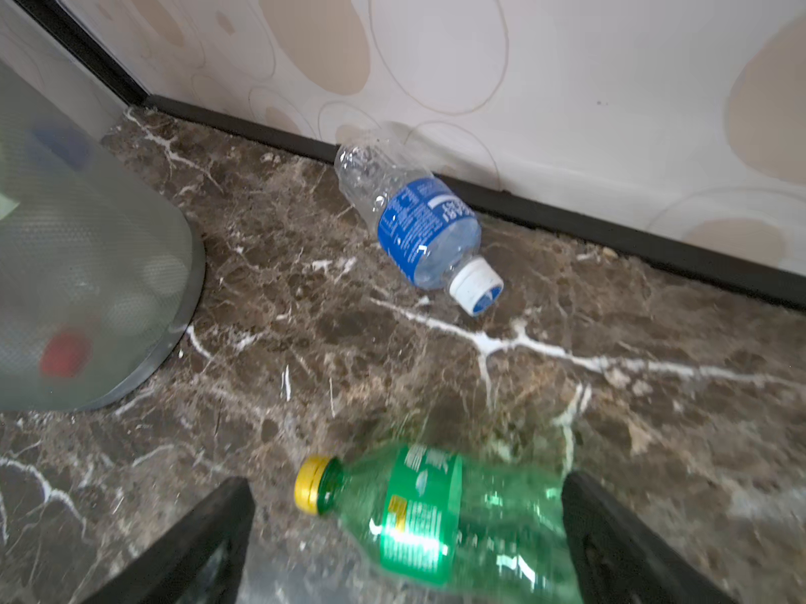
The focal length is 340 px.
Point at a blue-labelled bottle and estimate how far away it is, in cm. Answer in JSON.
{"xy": [425, 227], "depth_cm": 21.7}
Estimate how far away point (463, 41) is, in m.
0.222
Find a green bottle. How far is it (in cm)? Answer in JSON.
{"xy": [456, 523], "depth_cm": 16.0}
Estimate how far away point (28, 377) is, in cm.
24.3
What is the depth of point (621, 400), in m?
0.212
